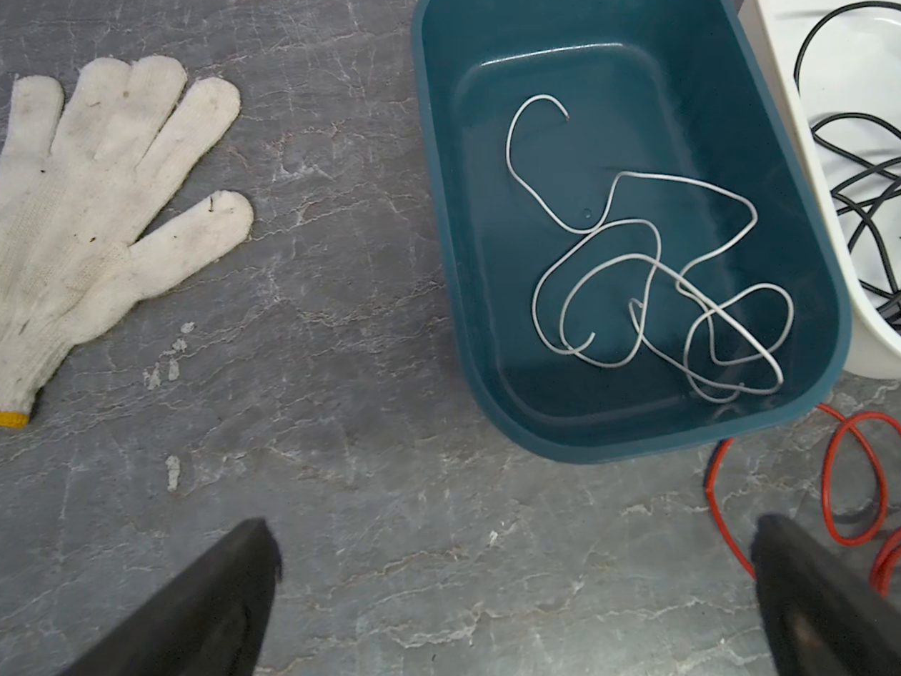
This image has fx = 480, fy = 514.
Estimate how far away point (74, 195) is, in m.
0.277
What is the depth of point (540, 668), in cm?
21.5
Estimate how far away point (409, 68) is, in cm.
31.5
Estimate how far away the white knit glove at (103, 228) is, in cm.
26.7
